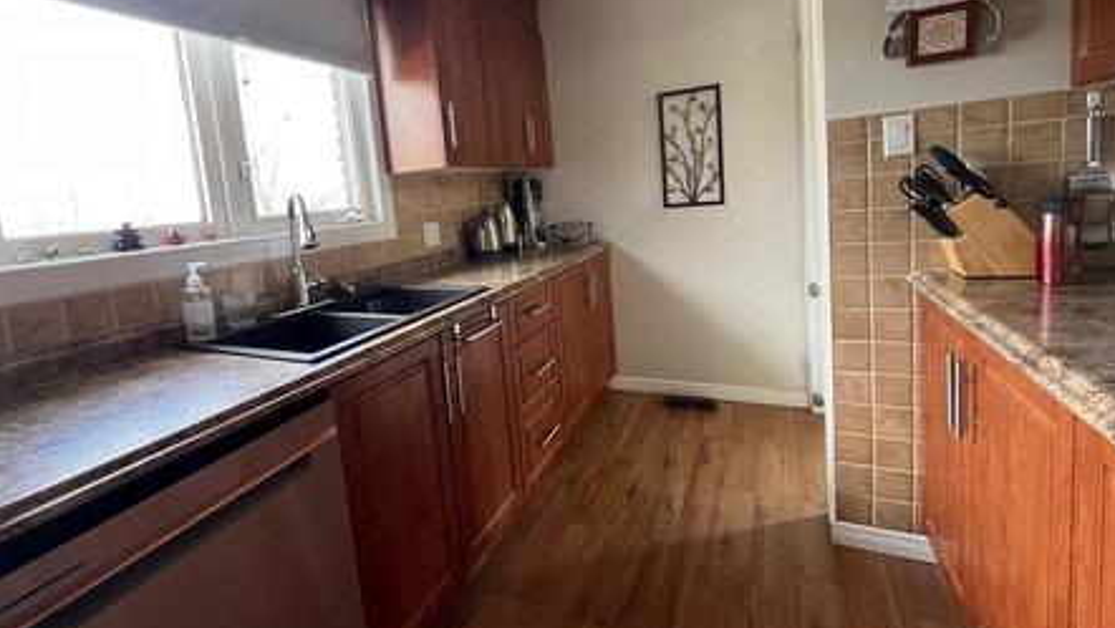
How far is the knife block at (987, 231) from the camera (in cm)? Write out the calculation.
Opposite edges: (938, 241), (1036, 241)
True span ≈ 23.5 cm
Span in pixels = 1036 − 938 = 98 px
Focal length ≈ 530 px
Depth = focal length × true span ÷ span in pixels = 530 × 23.5 ÷ 98 = 127.1 cm
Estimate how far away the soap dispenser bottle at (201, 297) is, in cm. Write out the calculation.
Opposite edges: (193, 262), (202, 342)
True span ≈ 21.3 cm
Span in pixels = √((202 − 193)² + (342 − 262)²) = 81 px
Depth = focal length × true span ÷ span in pixels = 530 × 21.3 ÷ 81 = 139.4 cm
